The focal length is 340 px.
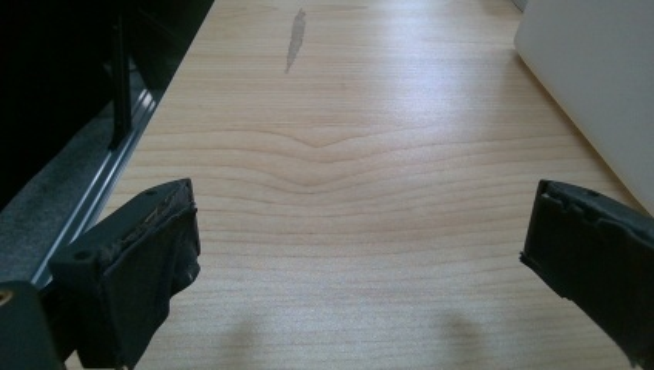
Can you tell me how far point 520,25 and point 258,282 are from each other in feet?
0.725

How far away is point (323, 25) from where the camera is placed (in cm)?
25.1

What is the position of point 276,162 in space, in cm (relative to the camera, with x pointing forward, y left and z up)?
(16.0, 2.4, 1.1)

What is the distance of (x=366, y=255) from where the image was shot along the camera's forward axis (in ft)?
0.420

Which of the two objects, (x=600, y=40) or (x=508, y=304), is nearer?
(x=508, y=304)

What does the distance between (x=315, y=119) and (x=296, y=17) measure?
12.5cm

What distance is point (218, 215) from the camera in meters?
0.140

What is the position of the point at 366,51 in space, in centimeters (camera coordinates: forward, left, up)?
(22.7, -2.6, 9.1)

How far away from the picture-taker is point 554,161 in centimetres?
16.0

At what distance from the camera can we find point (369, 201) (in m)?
0.145

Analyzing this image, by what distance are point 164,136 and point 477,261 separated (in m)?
0.158

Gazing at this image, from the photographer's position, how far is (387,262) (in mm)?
126

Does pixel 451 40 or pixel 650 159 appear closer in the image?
pixel 650 159

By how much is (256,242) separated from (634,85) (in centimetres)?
17.0

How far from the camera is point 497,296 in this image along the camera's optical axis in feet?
0.386

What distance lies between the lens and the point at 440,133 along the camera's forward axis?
0.173 metres

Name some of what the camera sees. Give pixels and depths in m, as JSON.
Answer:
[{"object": "box wall", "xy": [602, 76], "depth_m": 0.155}]

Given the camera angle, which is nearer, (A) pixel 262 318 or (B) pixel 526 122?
(A) pixel 262 318
